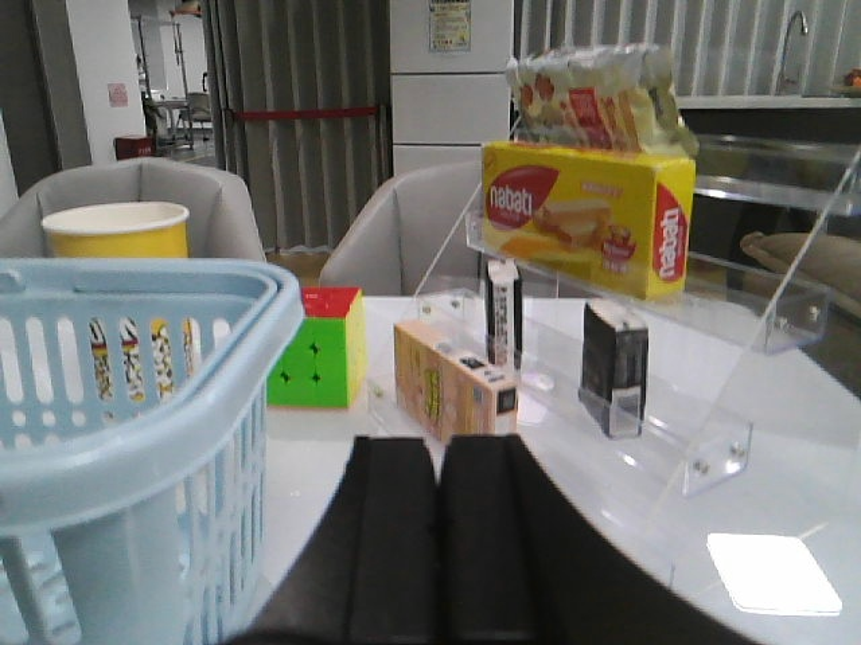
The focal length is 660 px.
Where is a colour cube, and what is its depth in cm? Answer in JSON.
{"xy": [319, 347], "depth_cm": 60.0}
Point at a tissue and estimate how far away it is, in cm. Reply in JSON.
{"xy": [615, 367], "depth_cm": 41.3}
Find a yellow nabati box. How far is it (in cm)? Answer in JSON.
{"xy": [588, 217], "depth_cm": 47.9}
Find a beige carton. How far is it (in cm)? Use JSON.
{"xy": [451, 378], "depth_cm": 51.2}
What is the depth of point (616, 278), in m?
0.468
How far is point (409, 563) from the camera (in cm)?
7.9
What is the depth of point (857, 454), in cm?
54.4
